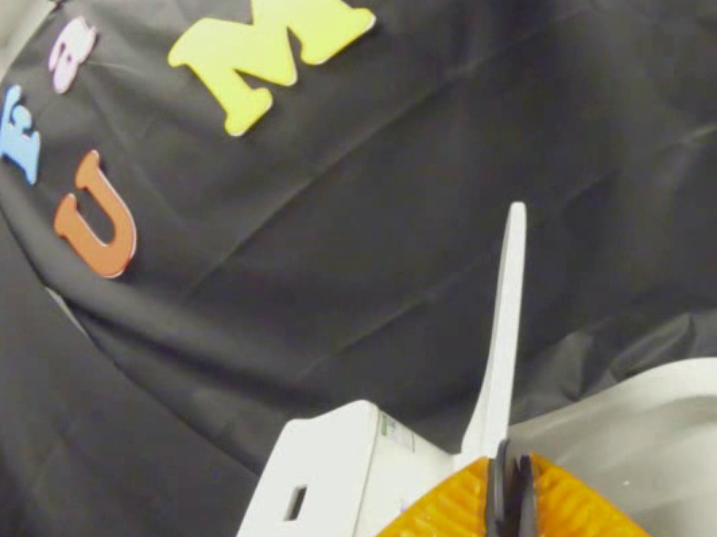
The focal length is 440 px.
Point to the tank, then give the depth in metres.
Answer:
[313, 498], 0.439 metres

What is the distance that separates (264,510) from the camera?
1.534ft

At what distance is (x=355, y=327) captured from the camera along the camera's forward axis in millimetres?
1095

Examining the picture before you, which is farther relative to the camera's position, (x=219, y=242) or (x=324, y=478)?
(x=219, y=242)

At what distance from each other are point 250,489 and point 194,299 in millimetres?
757

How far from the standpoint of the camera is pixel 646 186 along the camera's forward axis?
780mm

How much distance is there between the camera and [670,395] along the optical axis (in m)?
0.39

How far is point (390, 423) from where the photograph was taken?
1.890 ft

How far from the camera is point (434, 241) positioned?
945mm

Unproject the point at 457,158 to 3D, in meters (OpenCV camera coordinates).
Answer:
(0.190, -0.259, 0.843)

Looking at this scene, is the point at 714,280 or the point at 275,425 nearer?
the point at 714,280

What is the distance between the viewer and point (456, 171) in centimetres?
85.7

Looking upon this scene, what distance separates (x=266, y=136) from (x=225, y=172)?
0.14 meters

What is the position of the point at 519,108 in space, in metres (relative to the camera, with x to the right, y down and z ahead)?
(0.294, -0.373, 0.768)

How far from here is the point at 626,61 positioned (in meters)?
0.65

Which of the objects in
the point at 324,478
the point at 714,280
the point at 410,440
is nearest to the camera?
the point at 324,478

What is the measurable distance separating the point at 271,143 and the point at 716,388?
921 mm

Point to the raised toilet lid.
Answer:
(503, 337)

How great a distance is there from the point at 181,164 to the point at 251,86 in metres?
0.27
